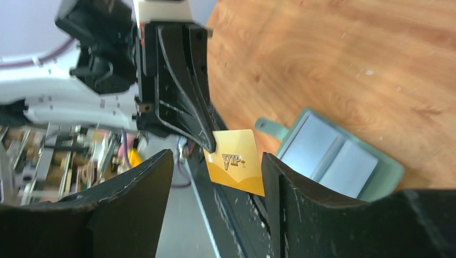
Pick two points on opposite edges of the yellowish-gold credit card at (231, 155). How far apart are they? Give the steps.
Physical size: about 5.3 cm
Opposite edges: (228, 131), (236, 188)
Size in pixels = sqrt((236 - 228)^2 + (188 - 131)^2) = 58 px
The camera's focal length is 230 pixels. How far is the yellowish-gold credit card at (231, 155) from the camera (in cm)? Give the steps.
Depth = focal length * physical size / size in pixels = 230 * 5.3 / 58 = 21.0 cm
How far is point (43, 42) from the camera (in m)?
0.610
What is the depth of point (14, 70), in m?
0.338
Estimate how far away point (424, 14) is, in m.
0.234
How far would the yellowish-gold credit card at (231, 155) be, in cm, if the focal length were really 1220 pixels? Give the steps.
Depth = focal length * physical size / size in pixels = 1220 * 5.3 / 58 = 111.5 cm
